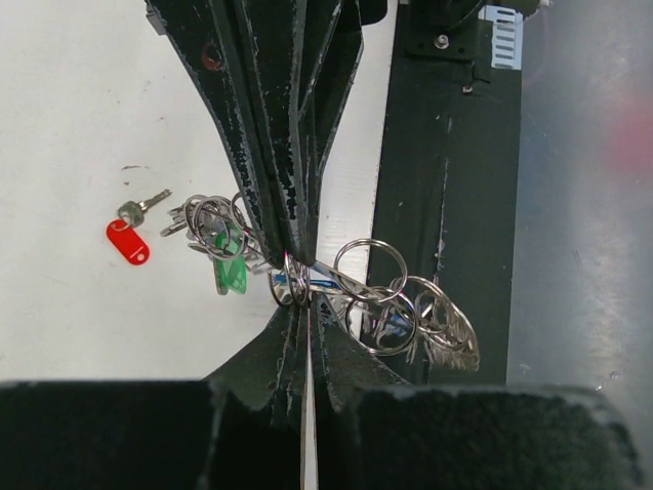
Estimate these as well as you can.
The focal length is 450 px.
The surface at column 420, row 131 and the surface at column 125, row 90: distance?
11.4 inches
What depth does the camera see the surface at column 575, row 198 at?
16.5 inches
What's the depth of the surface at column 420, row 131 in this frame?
16.9 inches
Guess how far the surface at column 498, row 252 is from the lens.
16.0 inches
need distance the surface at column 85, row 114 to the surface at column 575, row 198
18.7 inches
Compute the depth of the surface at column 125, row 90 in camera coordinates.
17.0 inches
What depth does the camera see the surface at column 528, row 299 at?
15.7 inches
